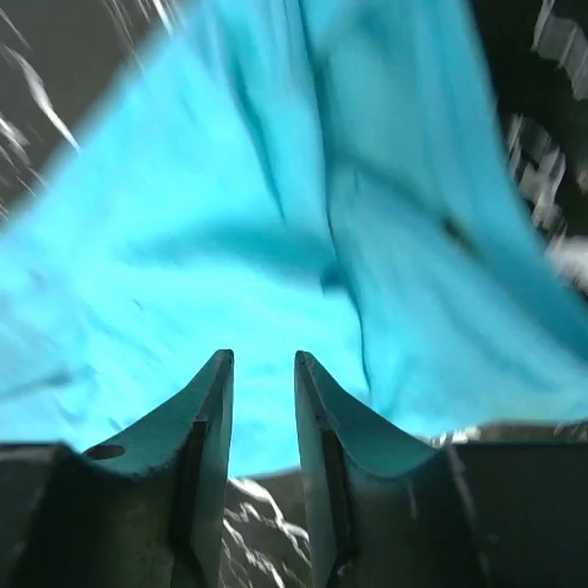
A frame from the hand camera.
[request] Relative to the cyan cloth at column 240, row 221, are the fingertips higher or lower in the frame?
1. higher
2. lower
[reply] 2.
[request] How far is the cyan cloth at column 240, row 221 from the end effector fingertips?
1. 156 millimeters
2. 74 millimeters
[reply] 2.
